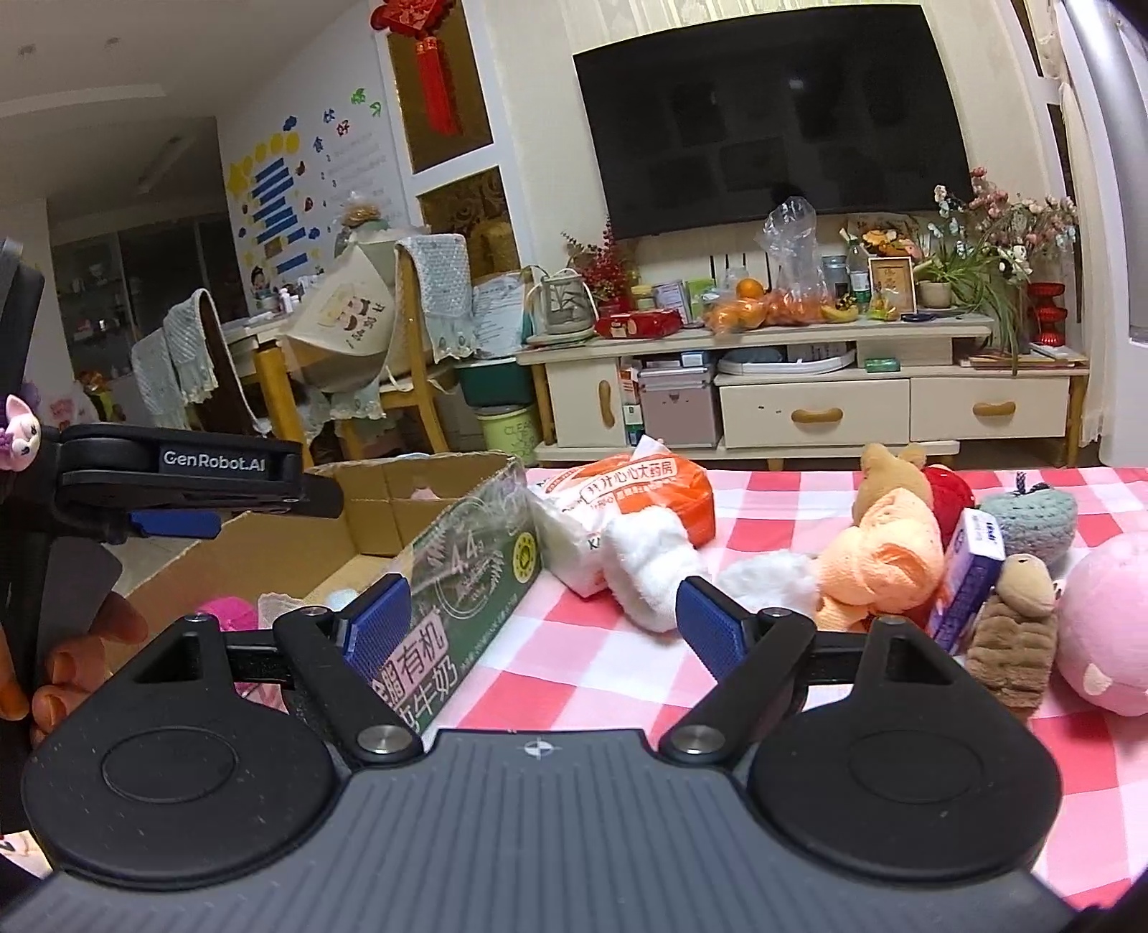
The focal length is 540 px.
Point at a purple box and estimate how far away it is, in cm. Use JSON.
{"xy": [968, 574], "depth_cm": 20.2}
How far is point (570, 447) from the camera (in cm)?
163.0
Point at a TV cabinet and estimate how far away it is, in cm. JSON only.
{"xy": [811, 401], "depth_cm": 122.4}
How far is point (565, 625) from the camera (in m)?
0.34
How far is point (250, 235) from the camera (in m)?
2.48
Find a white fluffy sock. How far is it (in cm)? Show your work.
Location: (646, 566)
Edge pixels: (611, 591), (693, 545)
Span in the image = √((693 − 611)² + (591 − 545)²) = 94 px
Physical span ≈ 5.8 cm
Depth = focal length × physical span ÷ span in the image = 540 × 5.8 ÷ 94 = 33.3 cm
